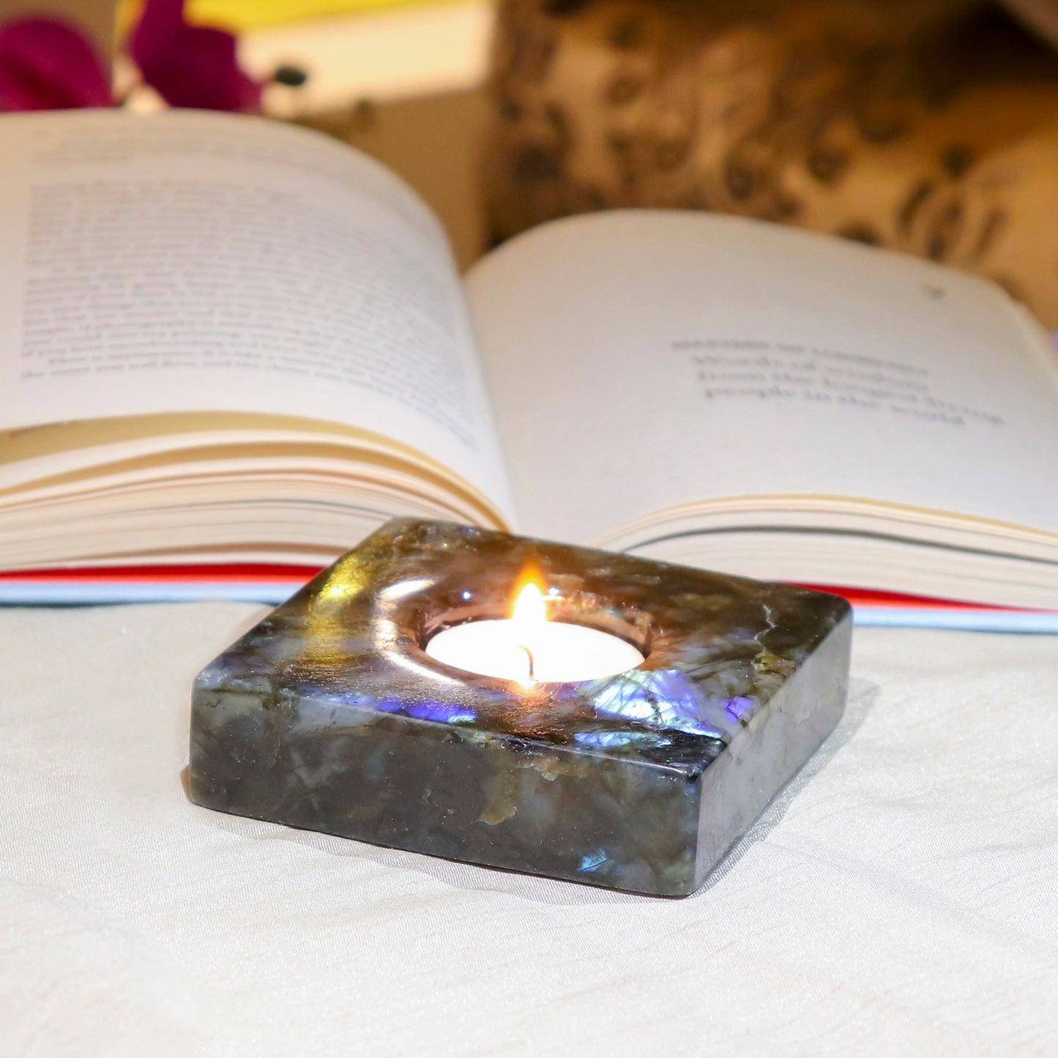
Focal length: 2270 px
Length of the labradorite candle holder @ (513, 742) (centimeters)? Return JSON.
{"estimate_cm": 10.6}
real length of the tea light candle (centimeters)? Return JSON.
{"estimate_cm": 3.8}
Determine the distance from the tea light candle @ (532, 646) to the labradorite candle holder @ (513, 742). Give it in centimeters. Return JSON.
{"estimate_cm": 4.9}
